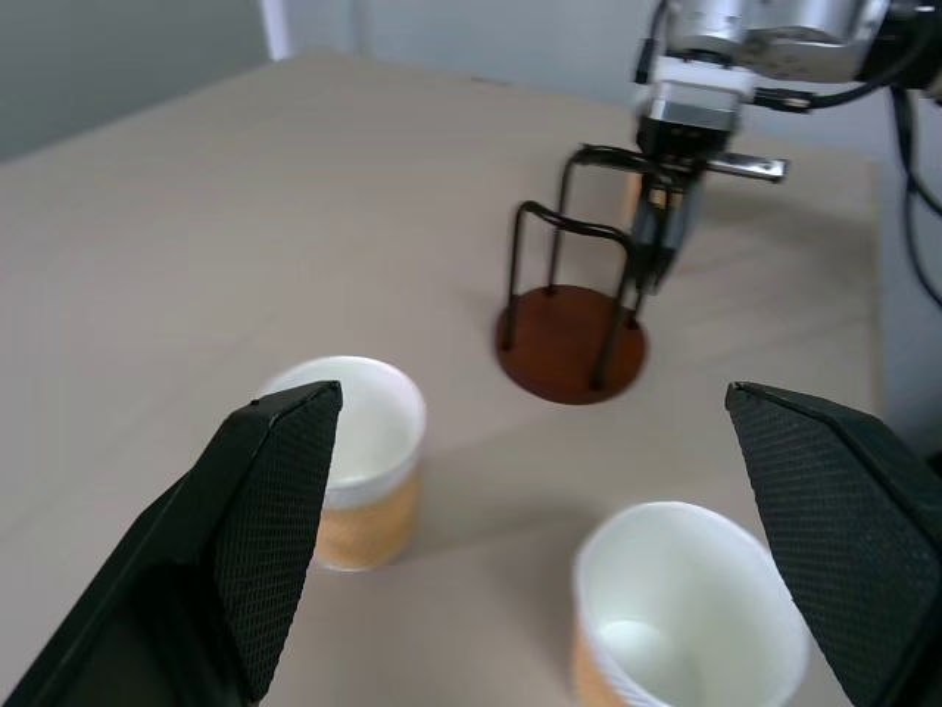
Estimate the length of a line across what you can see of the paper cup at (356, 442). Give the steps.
Physical span: about 9.7 cm
Endpoints: (330, 358), (393, 555)
Span in the image = sqrt((393 - 330)^2 + (555 - 358)^2) = 207 px
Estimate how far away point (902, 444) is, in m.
0.07
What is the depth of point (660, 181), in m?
0.33
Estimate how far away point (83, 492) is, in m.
0.30
